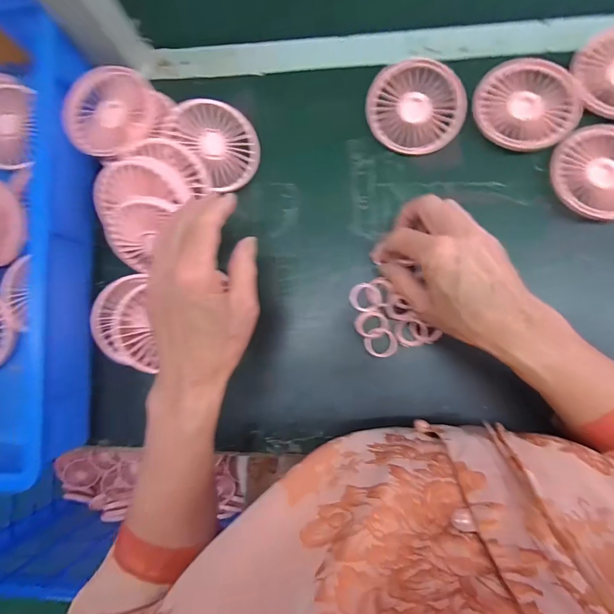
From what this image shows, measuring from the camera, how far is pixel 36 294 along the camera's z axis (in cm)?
30.2

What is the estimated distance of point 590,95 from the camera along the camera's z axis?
1.082 feet

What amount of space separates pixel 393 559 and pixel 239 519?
8.6 centimetres

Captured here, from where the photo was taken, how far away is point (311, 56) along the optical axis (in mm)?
385

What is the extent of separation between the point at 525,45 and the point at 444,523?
435mm

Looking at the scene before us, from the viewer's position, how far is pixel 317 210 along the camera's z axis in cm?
36.4

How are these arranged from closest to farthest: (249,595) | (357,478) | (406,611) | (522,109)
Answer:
1. (406,611)
2. (249,595)
3. (357,478)
4. (522,109)

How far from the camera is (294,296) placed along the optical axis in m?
0.365

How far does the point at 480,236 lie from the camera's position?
270 mm

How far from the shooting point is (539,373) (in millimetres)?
248

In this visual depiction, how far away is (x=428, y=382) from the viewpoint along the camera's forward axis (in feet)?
1.122

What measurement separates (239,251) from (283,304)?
9.7 centimetres

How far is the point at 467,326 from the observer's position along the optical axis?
0.868ft

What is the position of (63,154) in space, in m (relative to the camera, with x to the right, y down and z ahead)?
(-0.226, -0.142, 0.332)

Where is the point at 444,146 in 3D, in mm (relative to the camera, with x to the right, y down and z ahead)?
(136, -158, 352)

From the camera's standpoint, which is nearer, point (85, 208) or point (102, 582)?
point (102, 582)

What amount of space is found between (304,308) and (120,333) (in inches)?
6.90

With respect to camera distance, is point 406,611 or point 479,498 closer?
point 406,611

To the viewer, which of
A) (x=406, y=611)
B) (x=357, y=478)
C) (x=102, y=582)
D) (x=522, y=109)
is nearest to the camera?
(x=406, y=611)

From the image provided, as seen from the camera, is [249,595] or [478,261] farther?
[478,261]

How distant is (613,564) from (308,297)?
0.906 ft

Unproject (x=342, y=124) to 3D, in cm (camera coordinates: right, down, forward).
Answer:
(3.7, -18.9, 37.1)

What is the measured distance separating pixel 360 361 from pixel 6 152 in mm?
431
